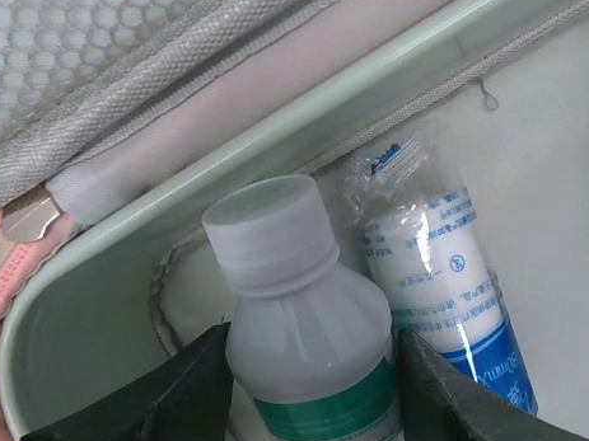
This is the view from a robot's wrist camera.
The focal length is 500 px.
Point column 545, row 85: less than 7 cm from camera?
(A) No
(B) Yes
(A) No

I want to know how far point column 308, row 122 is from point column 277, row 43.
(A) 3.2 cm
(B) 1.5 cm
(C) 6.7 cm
(B) 1.5 cm

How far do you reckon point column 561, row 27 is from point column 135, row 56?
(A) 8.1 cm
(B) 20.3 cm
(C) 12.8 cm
(C) 12.8 cm

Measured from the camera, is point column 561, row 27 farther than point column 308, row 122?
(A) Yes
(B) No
(A) Yes

